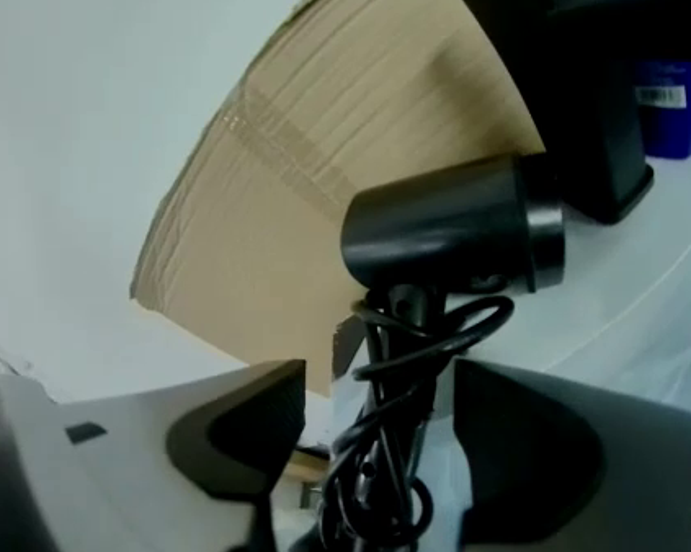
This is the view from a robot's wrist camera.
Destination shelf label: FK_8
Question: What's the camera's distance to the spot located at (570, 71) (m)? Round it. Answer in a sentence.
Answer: Along the camera's viewing axis, the spot located at (570, 71) is 0.05 metres out.

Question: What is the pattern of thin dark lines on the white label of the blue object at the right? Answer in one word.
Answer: Barcode

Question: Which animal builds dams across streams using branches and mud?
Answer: Beavers build dams across streams using branches and mud.

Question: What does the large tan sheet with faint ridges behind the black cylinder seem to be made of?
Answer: It seems to be made of corrugated cardboard.

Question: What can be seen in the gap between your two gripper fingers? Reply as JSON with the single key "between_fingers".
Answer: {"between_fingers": "a black post with a black cable wound around it"}

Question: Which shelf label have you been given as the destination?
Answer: The destination shelf label is FK_8.

